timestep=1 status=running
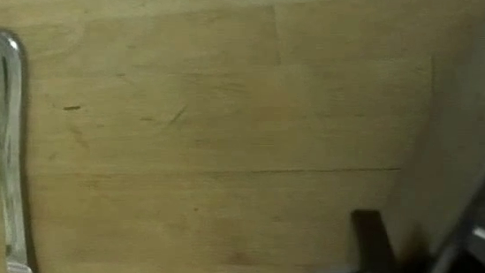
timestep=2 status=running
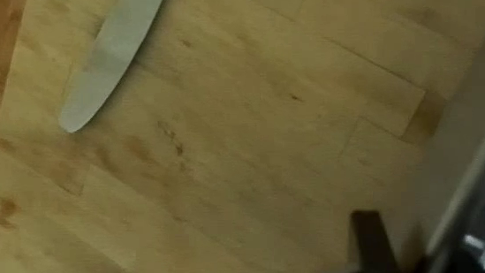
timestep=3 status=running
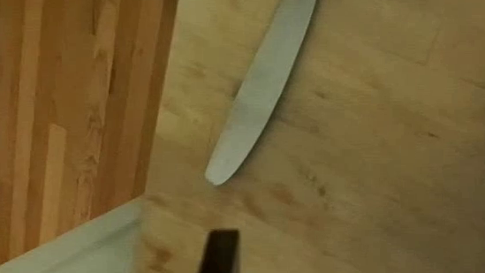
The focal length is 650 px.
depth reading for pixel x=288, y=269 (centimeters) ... 36.6
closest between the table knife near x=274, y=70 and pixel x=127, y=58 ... table knife near x=274, y=70
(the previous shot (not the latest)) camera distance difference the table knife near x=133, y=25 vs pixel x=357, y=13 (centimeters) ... 4.3
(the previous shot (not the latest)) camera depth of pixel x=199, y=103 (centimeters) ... 31.4
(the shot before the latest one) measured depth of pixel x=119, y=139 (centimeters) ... 33.8
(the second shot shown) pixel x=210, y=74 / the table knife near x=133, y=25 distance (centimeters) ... 4.5
